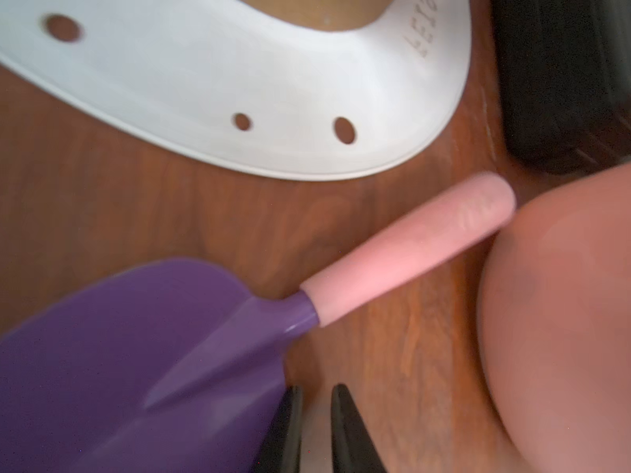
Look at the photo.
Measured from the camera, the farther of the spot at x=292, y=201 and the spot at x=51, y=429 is the spot at x=292, y=201.
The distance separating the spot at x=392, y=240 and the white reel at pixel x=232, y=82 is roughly 8.2 cm.
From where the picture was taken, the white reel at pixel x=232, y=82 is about 10.0 cm away.
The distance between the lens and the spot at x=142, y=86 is 8.7 cm.
